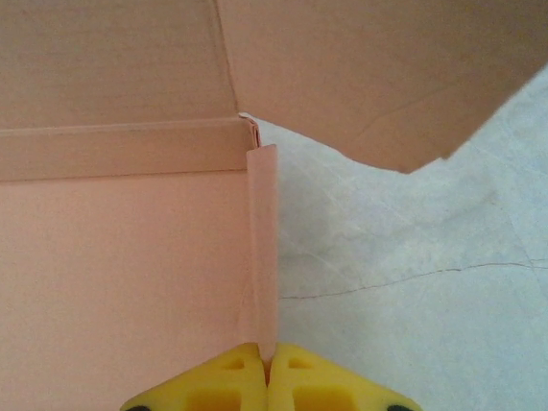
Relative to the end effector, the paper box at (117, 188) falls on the left.
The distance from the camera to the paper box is 12.2 centimetres.
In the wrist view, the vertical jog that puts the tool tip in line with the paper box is 2.9 centimetres up.
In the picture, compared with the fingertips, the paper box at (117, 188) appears higher.
